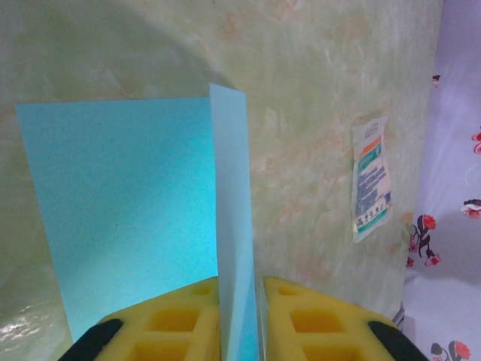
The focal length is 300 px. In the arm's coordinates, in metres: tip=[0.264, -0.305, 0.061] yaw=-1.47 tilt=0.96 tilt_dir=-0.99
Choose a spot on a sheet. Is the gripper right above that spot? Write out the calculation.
Sheet: pixel (128, 203)
Spot straight below the gripper: (161, 243)
Offset right in the picture ≈ -0.014 m
Offset up in the picture ≈ 0.019 m
Picture right, in the arm's axes = (cos(yaw), sin(yaw)) = (cos(-1.47), sin(-1.47)) = (0.101, -0.995)
Picture up, in the arm's axes = (-sin(yaw), cos(yaw)) = (0.995, 0.101)
Move = offset right × picture right + offset up × picture up = -0.014 × (0.101, -0.995) + 0.019 × (0.995, 0.101) = (0.017, 0.016) m
Goal = tip + move = (0.264, -0.305) + (0.017, 0.016) = (0.281, -0.289) m
Distance to move = √(0.017² + 0.016²) = 0.023 m
Lined up (within 0.02 m)? 0.023 ≥ 0.02, so no
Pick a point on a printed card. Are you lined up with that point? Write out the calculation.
Printed card: pixel (373, 177)
Spot straight below the gripper: (161, 243)
Offset right in the picture ≈ 0.265 m
Offset up in the picture ≈ 0.006 m
Picture right, in the arm's axes = (cos(yaw), sin(yaw)) = (cos(-1.47), sin(-1.47)) = (0.101, -0.995)
Picture up, in the arm's axes = (-sin(yaw), cos(yaw)) = (0.995, 0.101)
Move = offset right × picture right + offset up × picture up = 0.265 × (0.101, -0.995) + 0.006 × (0.995, 0.101) = (0.033, -0.263) m
Goal = tip + move = (0.264, -0.305) + (0.033, -0.263) = (0.297, -0.568) m
Distance to move = √(0.033² + (-0.263)²) = 0.265 m
Lined up (within 0.02 m)? 0.265 ≥ 0.02, so no
